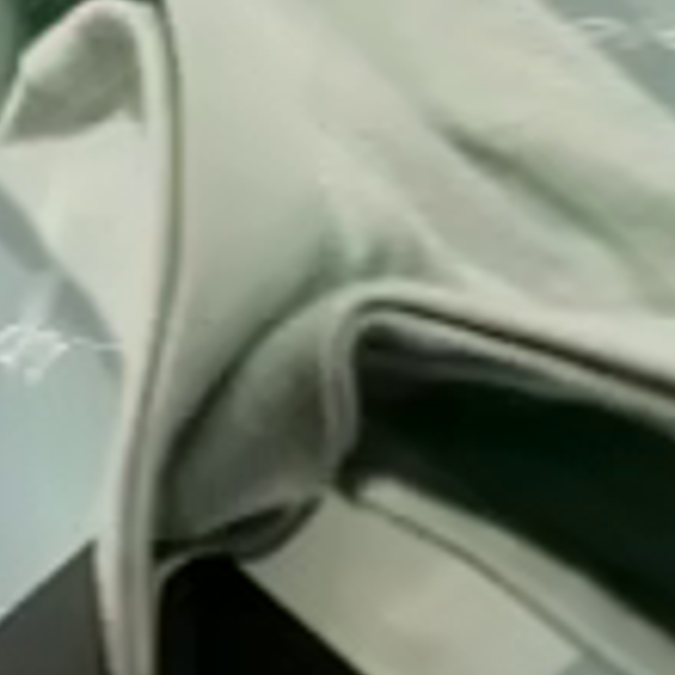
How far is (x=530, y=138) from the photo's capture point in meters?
0.394

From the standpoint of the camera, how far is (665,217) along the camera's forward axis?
0.384 m

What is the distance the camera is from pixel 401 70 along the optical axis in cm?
40.9

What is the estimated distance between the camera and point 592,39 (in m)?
0.412

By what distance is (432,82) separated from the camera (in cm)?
40.7

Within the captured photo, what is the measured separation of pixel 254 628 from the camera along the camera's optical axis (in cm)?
15.9

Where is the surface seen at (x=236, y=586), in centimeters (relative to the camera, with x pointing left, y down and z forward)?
(1.2, 3.0, 17.3)

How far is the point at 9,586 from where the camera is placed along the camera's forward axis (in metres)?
0.511

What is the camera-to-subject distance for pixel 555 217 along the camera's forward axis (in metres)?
0.393

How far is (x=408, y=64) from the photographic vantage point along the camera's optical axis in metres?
0.410
